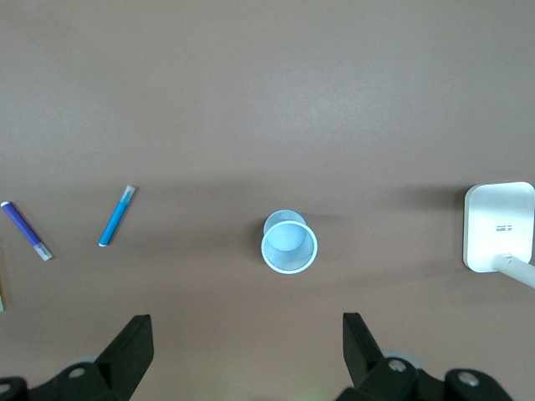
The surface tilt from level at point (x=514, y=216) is 1 degree.
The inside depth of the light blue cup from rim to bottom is 9.0 centimetres.
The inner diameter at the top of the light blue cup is 8.2 centimetres.
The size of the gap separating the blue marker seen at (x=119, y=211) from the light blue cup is 24.9 centimetres.
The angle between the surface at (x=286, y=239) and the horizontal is 5 degrees.
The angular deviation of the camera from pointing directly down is 11 degrees.
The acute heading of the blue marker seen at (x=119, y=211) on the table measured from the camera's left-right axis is 60 degrees.
